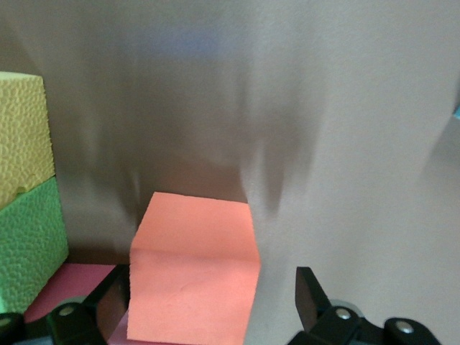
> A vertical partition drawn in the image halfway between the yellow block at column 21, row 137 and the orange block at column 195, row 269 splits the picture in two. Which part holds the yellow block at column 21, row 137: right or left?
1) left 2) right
1
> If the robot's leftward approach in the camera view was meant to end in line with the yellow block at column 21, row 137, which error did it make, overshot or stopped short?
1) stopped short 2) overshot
1
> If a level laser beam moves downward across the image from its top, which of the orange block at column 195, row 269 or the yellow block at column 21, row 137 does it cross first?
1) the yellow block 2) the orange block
1
